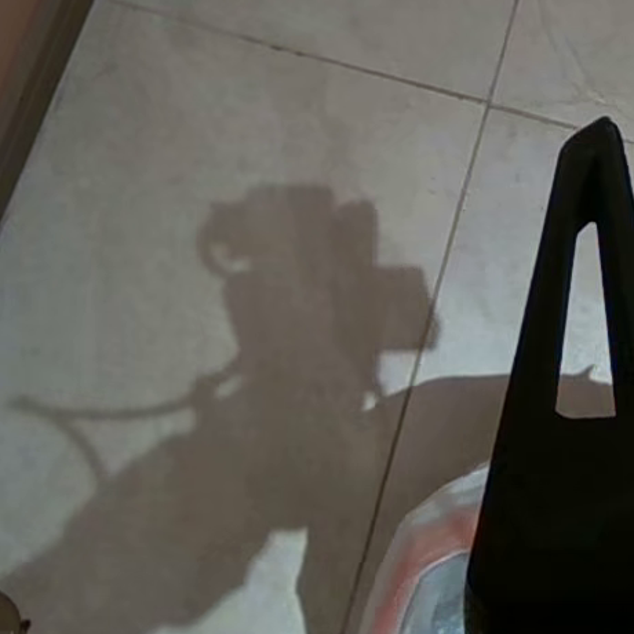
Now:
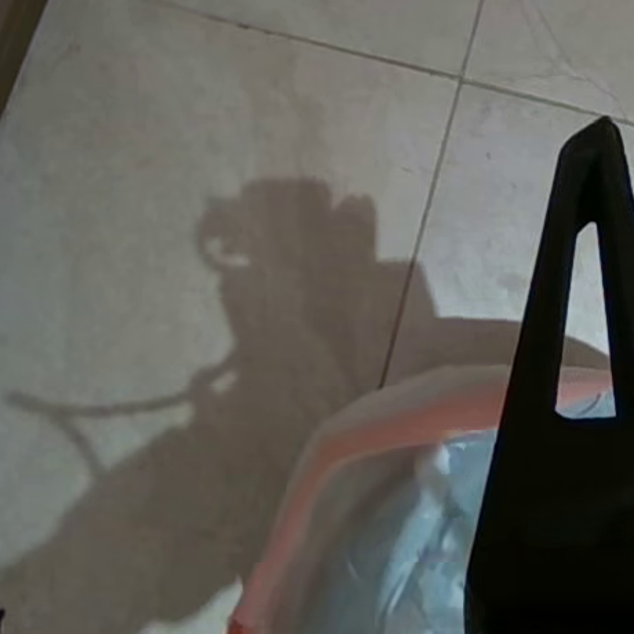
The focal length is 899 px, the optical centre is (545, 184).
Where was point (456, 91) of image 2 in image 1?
[484, 115]
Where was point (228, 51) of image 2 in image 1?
[260, 72]
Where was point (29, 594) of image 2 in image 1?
[54, 606]
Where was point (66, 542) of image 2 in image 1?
[92, 554]
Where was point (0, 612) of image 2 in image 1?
[26, 623]
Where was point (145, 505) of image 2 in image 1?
[170, 519]
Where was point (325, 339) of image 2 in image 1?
[351, 358]
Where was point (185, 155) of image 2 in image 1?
[216, 173]
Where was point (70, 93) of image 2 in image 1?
[106, 110]
